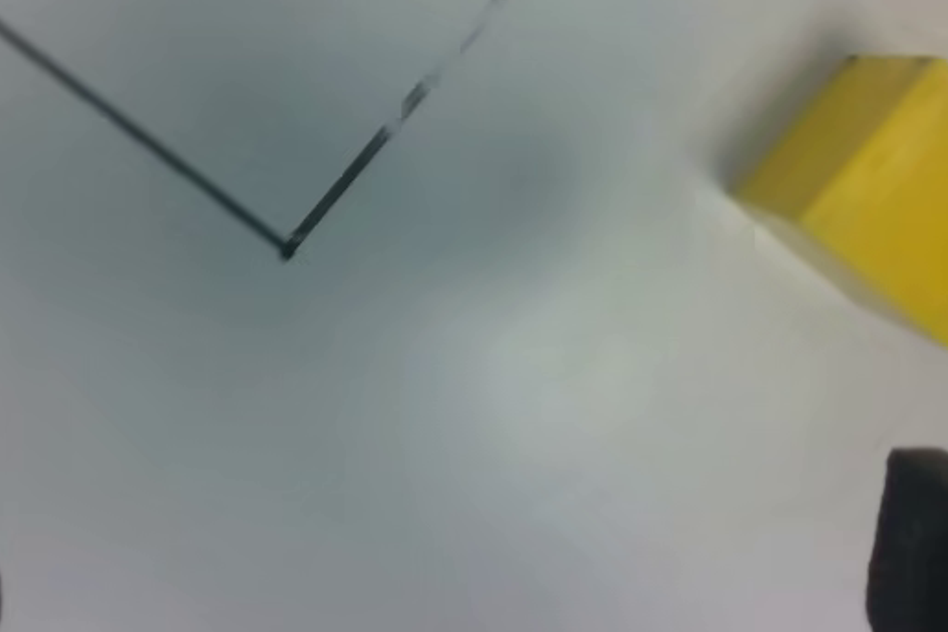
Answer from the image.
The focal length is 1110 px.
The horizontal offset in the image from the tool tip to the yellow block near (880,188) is 9 cm right.
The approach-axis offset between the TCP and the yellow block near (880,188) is 11 cm.
